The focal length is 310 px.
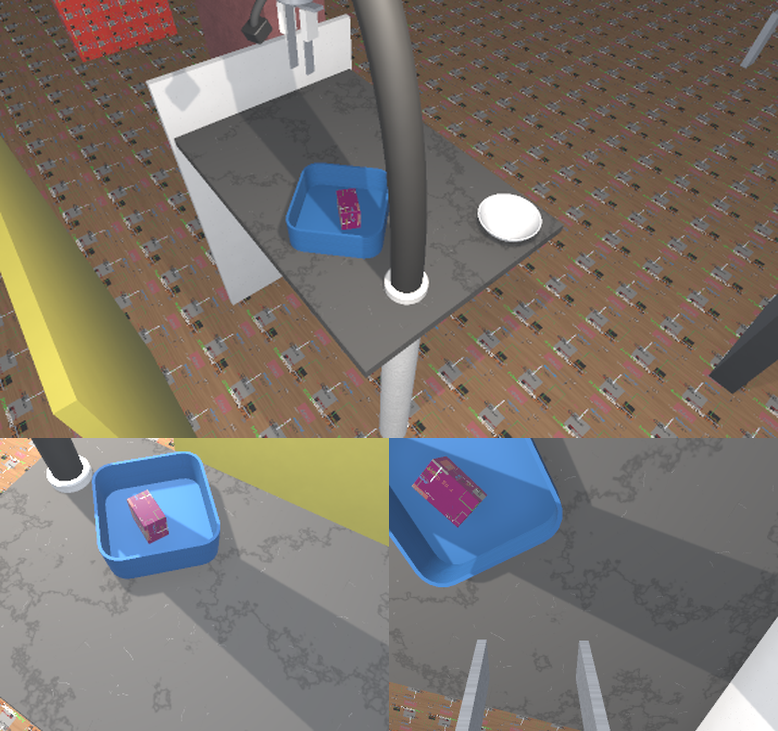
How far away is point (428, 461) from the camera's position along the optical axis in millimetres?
375

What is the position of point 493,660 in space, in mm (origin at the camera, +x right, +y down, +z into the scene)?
(-156, 132, 527)

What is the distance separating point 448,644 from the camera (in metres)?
0.502

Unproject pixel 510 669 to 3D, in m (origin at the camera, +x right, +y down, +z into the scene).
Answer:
(-0.130, 0.149, 0.538)

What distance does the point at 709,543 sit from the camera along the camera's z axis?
47.8 centimetres

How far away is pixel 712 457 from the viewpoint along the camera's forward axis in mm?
427

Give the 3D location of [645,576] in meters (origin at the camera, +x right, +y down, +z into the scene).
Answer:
(0.088, -0.011, 0.490)

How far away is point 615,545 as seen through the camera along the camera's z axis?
0.462 meters

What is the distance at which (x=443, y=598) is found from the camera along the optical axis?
1.526 feet

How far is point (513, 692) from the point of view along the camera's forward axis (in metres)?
0.561

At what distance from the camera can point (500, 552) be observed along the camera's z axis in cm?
40.0

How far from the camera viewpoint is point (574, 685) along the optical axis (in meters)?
0.567
